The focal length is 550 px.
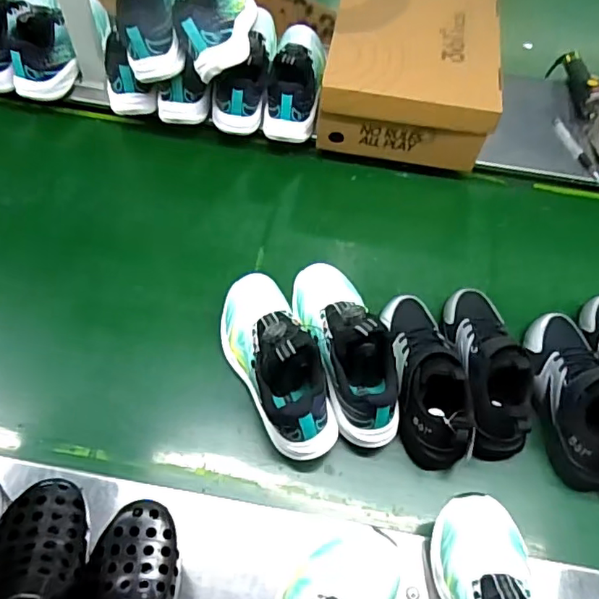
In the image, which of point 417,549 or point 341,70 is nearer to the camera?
point 417,549

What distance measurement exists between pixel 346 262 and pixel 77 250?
0.38m

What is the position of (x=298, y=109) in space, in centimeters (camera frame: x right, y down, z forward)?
(-0.2, -28.2, 80.9)

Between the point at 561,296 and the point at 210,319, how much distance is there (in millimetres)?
490

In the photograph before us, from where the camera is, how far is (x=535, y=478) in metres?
0.66

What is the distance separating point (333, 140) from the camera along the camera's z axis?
832 millimetres

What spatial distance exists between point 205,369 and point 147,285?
157 mm

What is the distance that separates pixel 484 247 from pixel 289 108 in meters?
0.35

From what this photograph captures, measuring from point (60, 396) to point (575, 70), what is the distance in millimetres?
1004

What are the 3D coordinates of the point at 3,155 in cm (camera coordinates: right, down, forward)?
(-48.6, -23.7, 89.5)

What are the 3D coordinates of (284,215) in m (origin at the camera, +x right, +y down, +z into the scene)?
(-0.022, -0.126, 0.820)

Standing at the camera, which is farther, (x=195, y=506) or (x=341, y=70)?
(x=341, y=70)

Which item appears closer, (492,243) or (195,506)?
(195,506)

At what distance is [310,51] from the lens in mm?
875

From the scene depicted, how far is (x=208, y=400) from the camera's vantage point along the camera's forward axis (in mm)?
671

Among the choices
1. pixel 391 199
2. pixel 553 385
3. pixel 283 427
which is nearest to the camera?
pixel 283 427

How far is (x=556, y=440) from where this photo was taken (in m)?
0.64

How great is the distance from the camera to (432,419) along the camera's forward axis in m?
0.60

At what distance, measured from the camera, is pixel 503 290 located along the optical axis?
774 millimetres

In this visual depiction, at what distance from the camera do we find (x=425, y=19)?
83.6 cm

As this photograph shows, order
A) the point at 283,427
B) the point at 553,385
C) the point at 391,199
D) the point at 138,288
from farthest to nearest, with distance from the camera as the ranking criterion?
the point at 391,199 > the point at 138,288 > the point at 553,385 > the point at 283,427

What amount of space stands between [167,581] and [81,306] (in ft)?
1.37

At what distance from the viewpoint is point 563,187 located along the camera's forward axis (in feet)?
2.87
